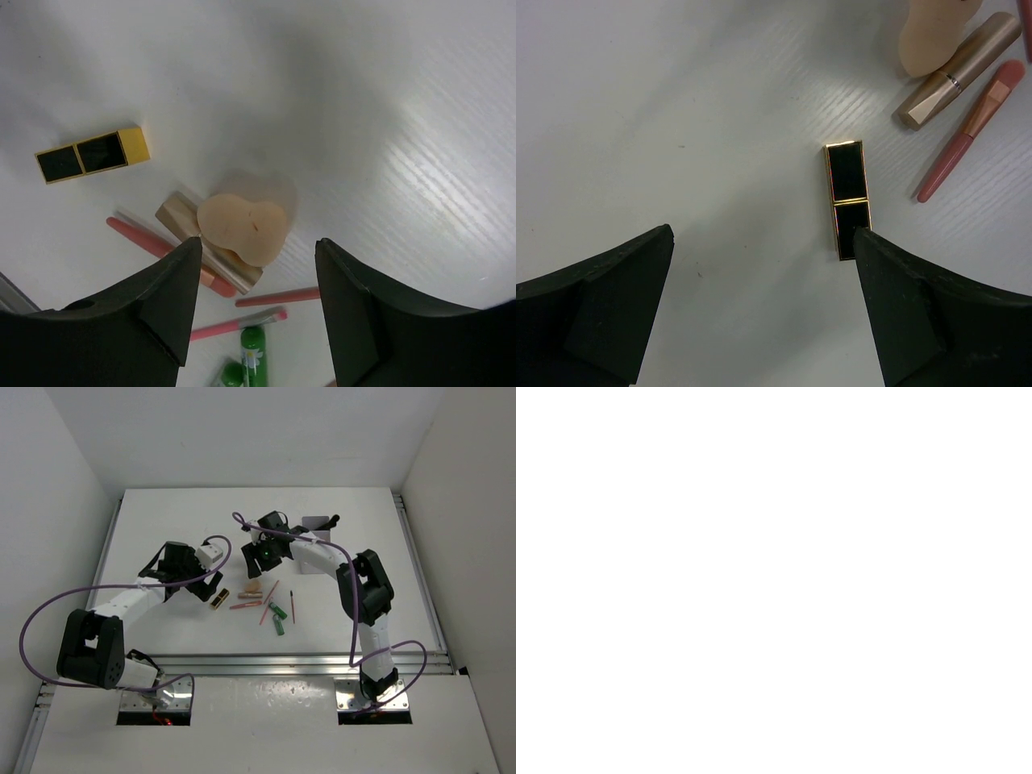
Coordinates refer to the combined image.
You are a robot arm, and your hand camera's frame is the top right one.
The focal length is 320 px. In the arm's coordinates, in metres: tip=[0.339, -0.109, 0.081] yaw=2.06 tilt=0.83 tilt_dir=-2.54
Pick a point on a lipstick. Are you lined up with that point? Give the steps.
Lipstick: pixel (846, 199)
Where the gripper would land if lowered straight down: (779, 215)
Offset right in the image ≈ 0.044 m
Offset up in the image ≈ 0.012 m
Image right, in the arm's axes = (cos(yaw), sin(yaw)) = (cos(2.06), sin(2.06)) = (-0.470, 0.883)
Image up, in the arm's axes = (-sin(yaw), cos(yaw)) = (-0.883, -0.470)
Move = offset right × image right + offset up × image up = 0.044 × (-0.470, 0.883) + 0.012 × (-0.883, -0.470) = (-0.031, 0.033) m
Target = tip + move = (0.339, -0.109) + (-0.031, 0.033) = (0.308, -0.076) m
Distance to move = √((-0.031)² + 0.033²) = 0.045 m
Lined up (within 0.02 m)? 0.045 ≥ 0.02, so no
